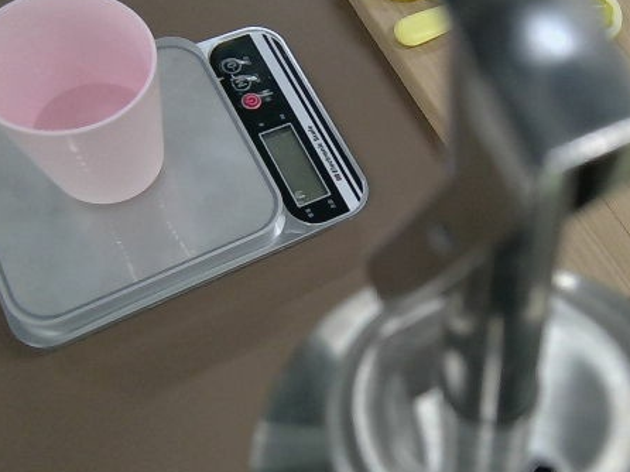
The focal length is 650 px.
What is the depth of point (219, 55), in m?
0.408
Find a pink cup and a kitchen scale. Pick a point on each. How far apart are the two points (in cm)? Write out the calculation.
Pink cup: pixel (61, 61), depth ≈ 31.4 cm
Kitchen scale: pixel (259, 174), depth ≈ 36.4 cm
Offset in the image plane ≈ 9.8 cm
Depth offset = 36.4 − 31.4 = 5.0 cm
Distance = √(offset in the image plane² + depth offset²) = √(9.8² + 5.0²) = 11.0 cm
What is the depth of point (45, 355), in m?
0.346
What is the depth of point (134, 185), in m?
0.332
